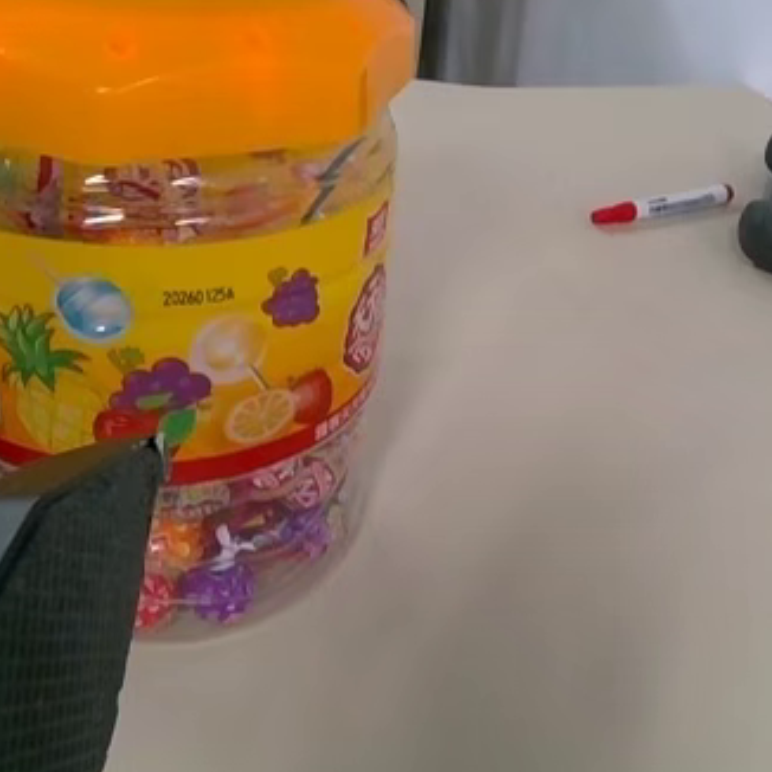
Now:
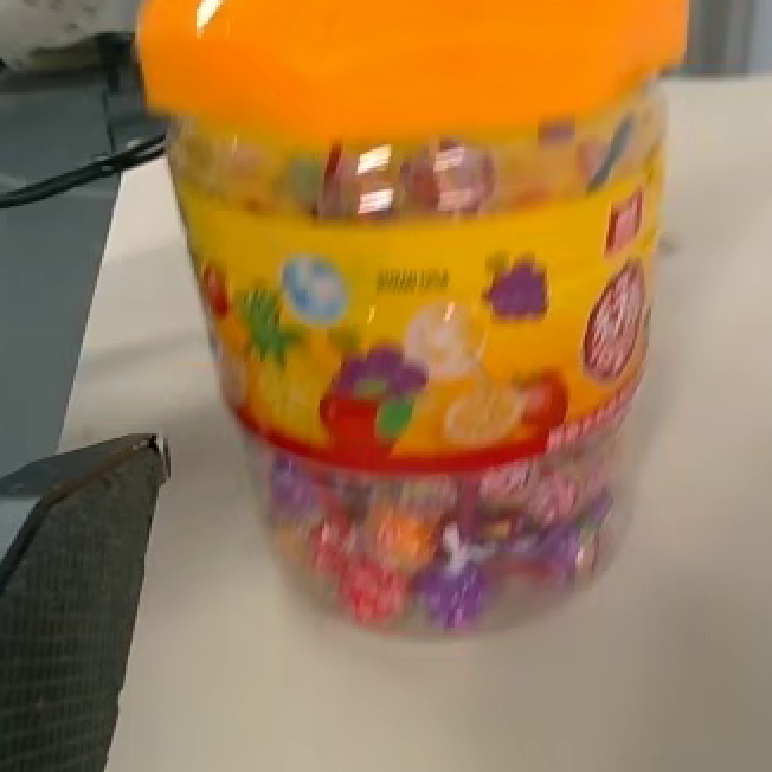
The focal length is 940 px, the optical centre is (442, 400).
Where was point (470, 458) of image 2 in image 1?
[246, 456]
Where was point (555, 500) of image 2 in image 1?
[314, 488]
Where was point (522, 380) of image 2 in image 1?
[295, 380]
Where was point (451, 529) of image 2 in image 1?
[221, 527]
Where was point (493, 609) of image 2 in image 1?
[258, 599]
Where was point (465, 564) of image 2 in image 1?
[234, 559]
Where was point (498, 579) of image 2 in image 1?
[263, 568]
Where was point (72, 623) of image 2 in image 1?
on the gripper
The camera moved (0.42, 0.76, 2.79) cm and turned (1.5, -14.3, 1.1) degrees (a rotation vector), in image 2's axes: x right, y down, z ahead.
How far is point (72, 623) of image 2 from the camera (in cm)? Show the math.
Match in image 1: it moves with the camera, so can't triangulate
Estimated depth ≈ 7.5 cm
